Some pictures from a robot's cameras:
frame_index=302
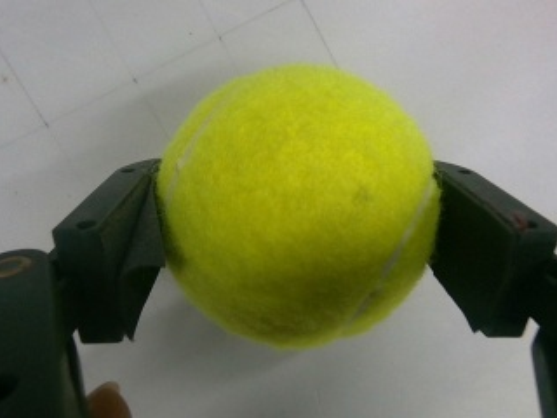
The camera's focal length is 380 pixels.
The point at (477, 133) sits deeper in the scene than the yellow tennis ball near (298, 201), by 79 millimeters.
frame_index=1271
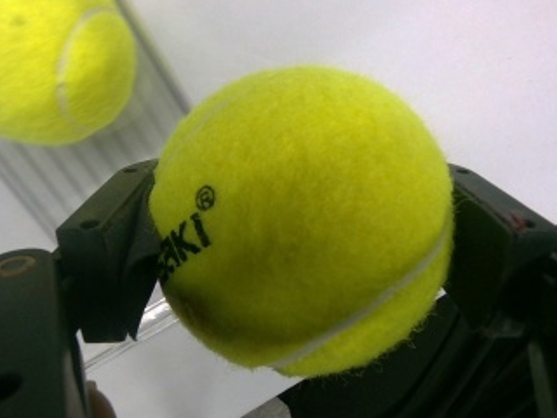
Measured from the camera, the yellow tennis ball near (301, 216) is 62 millimeters away.
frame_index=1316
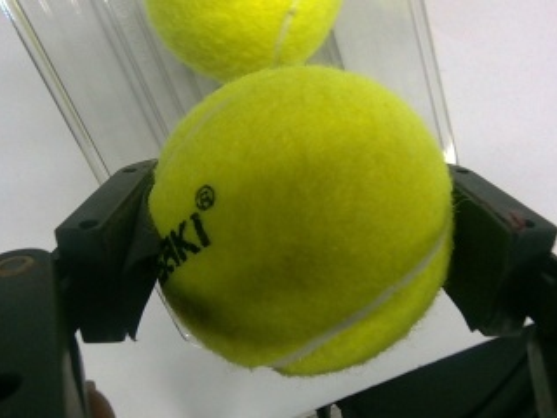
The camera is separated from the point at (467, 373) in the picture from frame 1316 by 253 millimeters.
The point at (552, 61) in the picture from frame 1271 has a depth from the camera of 223 millimeters.
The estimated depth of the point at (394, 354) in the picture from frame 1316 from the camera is 228 millimeters.
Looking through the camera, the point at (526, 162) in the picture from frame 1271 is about 238 millimeters away.
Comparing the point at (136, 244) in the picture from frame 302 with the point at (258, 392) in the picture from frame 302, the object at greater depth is the point at (258, 392) in the picture from frame 302.
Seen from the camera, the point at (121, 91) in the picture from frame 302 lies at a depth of 117 millimeters.
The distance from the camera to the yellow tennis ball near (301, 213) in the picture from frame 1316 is 64 millimeters.
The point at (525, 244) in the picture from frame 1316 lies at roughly 73 millimeters from the camera.
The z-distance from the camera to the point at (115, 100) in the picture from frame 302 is 117 millimeters.
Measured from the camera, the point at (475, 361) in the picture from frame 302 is 143 millimeters away.
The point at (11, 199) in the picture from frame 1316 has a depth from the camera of 171 millimeters.
